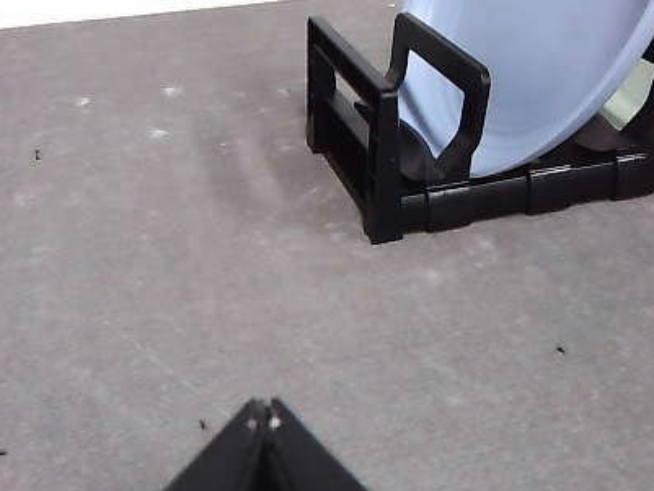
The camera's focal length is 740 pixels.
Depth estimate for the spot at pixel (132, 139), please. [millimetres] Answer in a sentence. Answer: From where the picture was taken, the spot at pixel (132, 139) is about 467 millimetres away.
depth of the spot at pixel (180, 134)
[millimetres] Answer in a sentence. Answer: The z-distance from the camera to the spot at pixel (180, 134) is 474 millimetres.
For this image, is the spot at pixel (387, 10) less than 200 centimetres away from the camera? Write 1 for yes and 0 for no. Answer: 1
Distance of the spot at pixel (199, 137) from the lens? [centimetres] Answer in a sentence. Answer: The z-distance from the camera to the spot at pixel (199, 137) is 47.0 centimetres.
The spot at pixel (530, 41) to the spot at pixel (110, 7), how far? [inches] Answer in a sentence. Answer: From the spot at pixel (530, 41) to the spot at pixel (110, 7) it is 17.3 inches.
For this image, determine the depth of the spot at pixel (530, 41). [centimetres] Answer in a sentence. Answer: The spot at pixel (530, 41) sits 39.6 centimetres from the camera.
